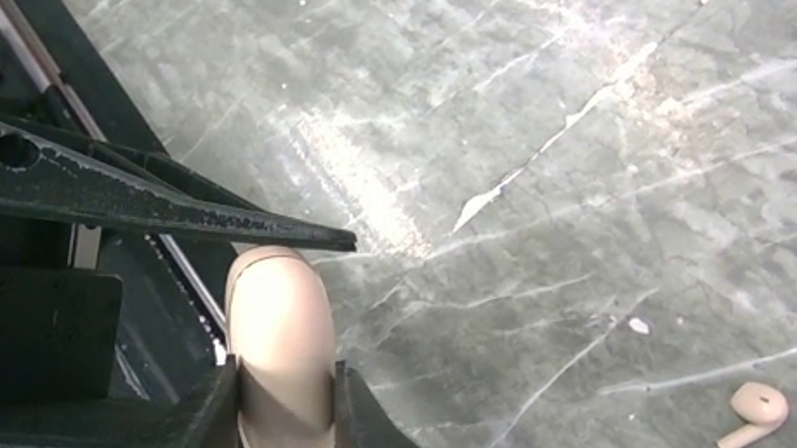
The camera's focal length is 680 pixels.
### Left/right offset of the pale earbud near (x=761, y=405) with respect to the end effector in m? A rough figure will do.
0.17 m to the right to line up with the pale earbud near (x=761, y=405).

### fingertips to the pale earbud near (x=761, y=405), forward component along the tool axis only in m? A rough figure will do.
Around 0.05 m to go.

